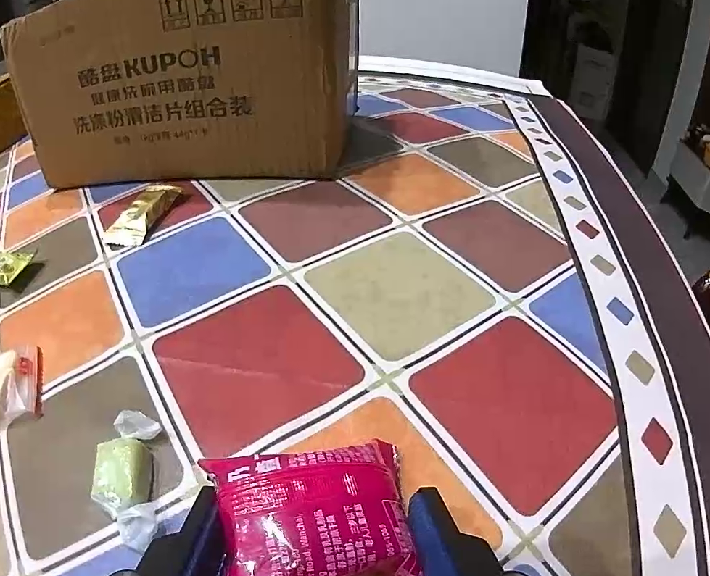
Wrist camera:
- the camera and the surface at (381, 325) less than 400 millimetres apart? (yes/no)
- Yes
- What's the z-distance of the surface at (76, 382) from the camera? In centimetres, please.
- 16 centimetres
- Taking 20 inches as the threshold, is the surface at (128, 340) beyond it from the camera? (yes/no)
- No
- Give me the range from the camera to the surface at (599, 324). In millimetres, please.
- 191 millimetres
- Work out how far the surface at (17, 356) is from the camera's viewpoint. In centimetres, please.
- 16 centimetres
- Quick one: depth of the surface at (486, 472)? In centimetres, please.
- 13 centimetres
